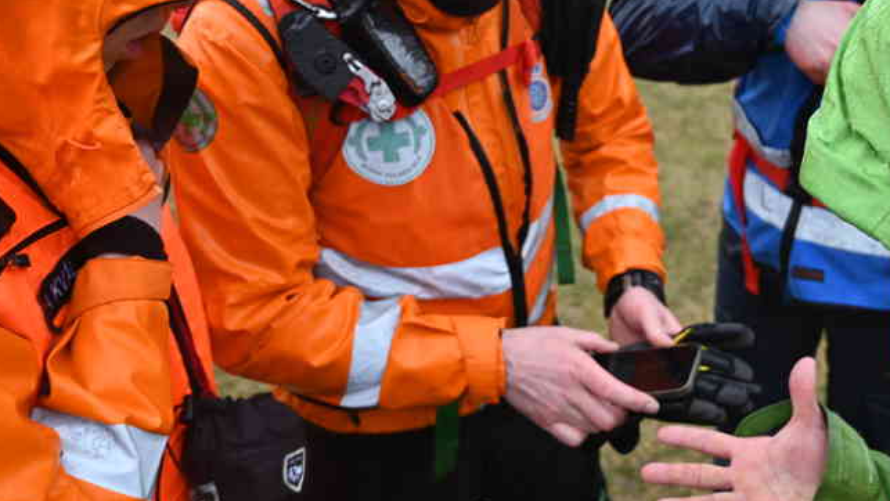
Operator: How wide should I open the fingers to get around the black glove at (707, 389)?
A: 0.125 metres B: 0.258 metres C: 0.533 metres
Robot: A
Operator: Can you tell how far the black glove at (707, 389) is from the camera?
A: 4.455 metres B: 1.105 metres C: 8.945 metres D: 2.219 metres
Robot: B
